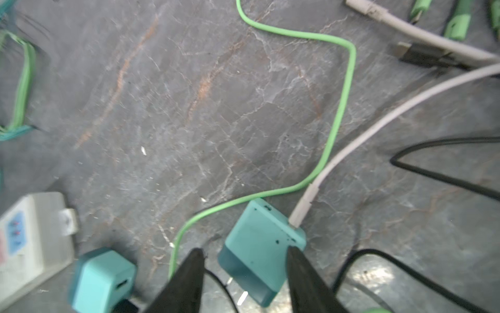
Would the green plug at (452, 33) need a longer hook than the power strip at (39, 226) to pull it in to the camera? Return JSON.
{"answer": "no"}
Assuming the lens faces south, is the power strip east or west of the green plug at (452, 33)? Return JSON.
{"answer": "east"}
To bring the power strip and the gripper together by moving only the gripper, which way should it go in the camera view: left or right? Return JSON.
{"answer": "left"}
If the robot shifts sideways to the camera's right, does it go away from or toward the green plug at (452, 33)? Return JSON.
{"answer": "toward"}
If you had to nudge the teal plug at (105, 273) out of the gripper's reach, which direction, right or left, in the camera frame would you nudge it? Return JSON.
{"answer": "left"}
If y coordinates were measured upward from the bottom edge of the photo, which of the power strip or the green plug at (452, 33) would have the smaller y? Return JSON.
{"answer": "the power strip"}
